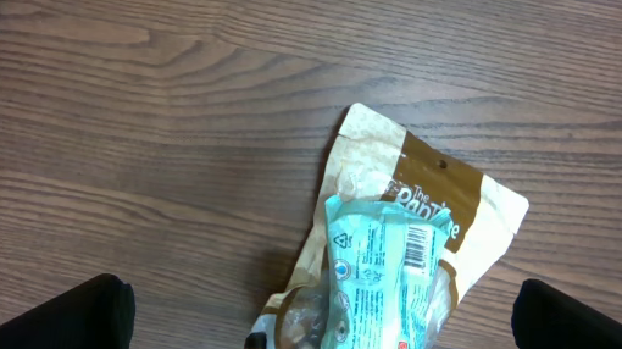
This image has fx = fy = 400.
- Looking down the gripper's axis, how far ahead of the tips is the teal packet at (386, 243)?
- 125 mm
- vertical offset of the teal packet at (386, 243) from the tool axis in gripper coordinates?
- down 82 mm
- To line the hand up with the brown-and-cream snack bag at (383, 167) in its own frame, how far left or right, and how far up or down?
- right 45 mm / down 48 mm
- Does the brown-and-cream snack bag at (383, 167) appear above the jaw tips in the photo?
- yes
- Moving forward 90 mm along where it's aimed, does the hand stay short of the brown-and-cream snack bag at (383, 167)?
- yes
